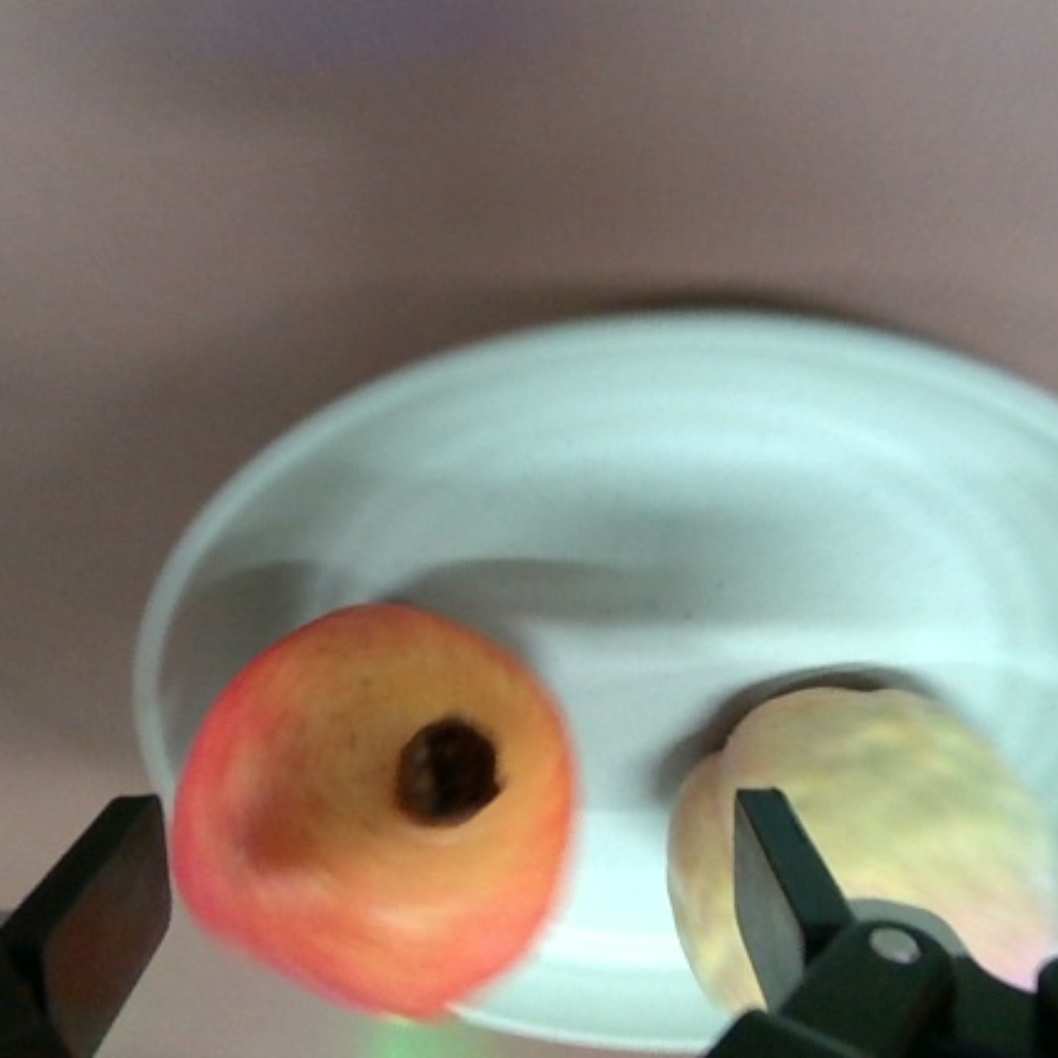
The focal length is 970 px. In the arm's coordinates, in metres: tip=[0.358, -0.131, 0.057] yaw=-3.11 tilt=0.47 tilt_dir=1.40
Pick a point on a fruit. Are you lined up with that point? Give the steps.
Fruit: at (374, 810)
Where the gripper would land: (453, 813)
Offset right in the picture ≈ -0.012 m
Offset up in the picture ≈ 0.003 m
Picture right, in the arm's axes = (cos(yaw), sin(yaw)) = (cos(-3.11), sin(-3.11)) = (-1.000, -0.032)
Picture up, in the arm's axes = (-sin(yaw), cos(yaw)) = (0.032, -1.000)
Move = offset right * picture right + offset up * picture up = -0.012 * (-1.000, -0.032) + 0.003 * (0.032, -1.000) = (0.012, -0.003) m
New position = tip + move = (0.358, -0.131) + (0.012, -0.003) = (0.370, -0.134) m
Distance to move = sqrt(0.012^2 + (-0.003)^2) = 0.012 m
Lined up (within 0.02 m)? 0.012 < 0.02, so yes
